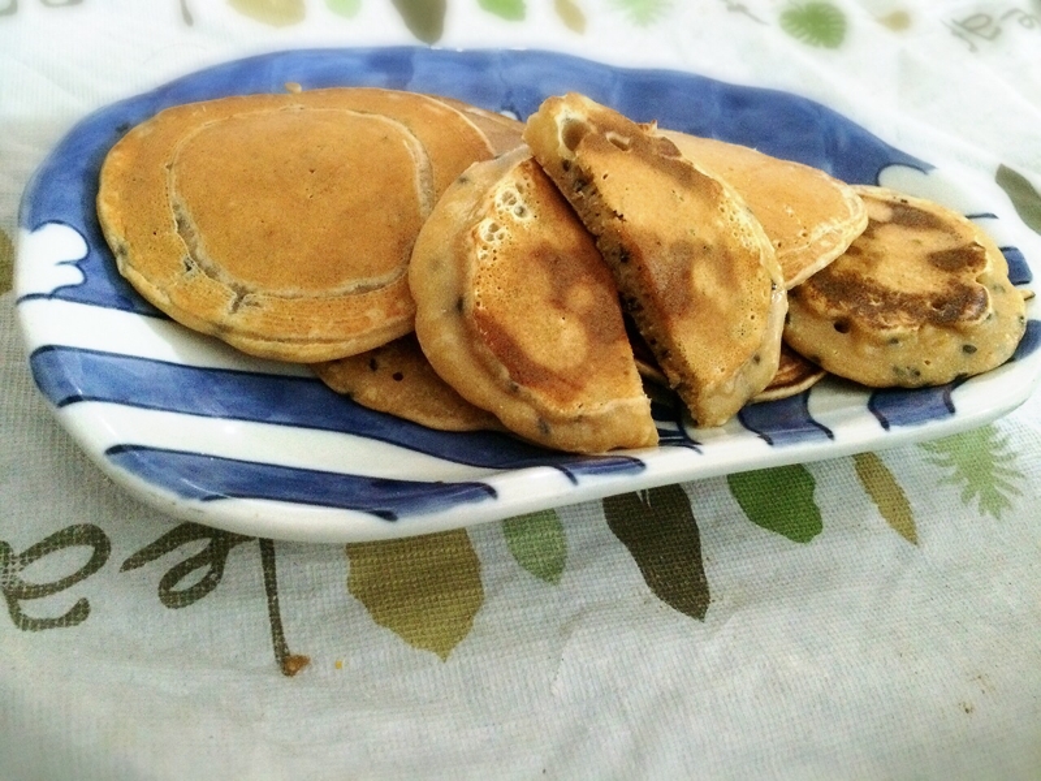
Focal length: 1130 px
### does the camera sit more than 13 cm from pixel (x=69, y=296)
yes

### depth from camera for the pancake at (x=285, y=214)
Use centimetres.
~31.0 cm

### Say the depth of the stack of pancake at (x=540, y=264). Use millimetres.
~306 mm

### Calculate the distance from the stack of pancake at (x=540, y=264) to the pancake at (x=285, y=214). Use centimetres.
~7.2 cm

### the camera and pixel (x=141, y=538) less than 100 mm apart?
no

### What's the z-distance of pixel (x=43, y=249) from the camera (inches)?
~11.6 in

